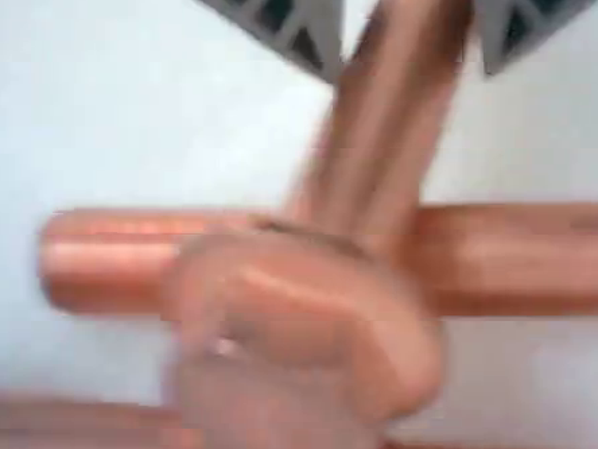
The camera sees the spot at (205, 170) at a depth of 13 cm.
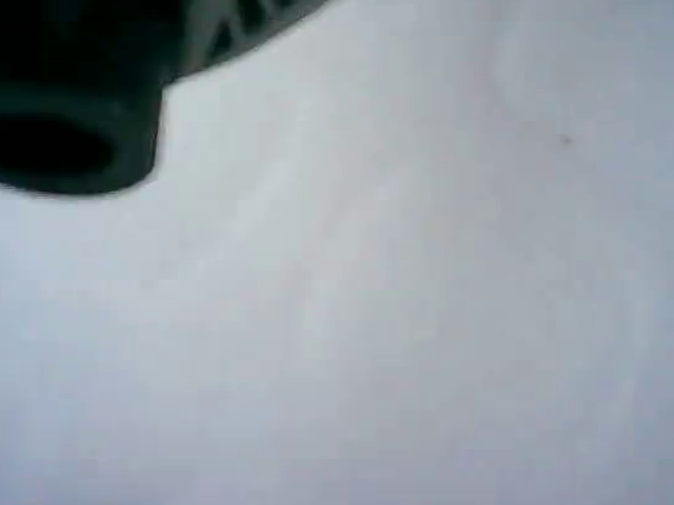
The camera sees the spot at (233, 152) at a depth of 21 cm.
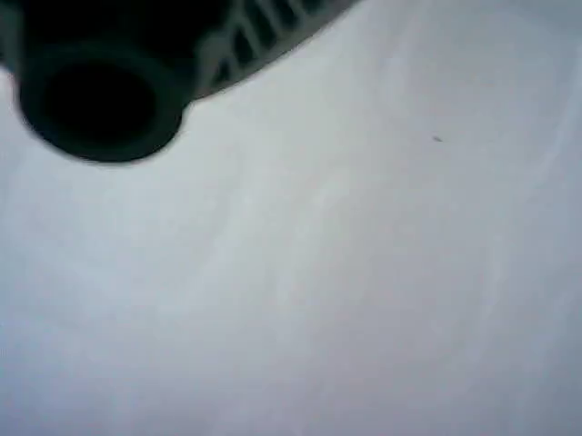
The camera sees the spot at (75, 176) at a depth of 24 cm.
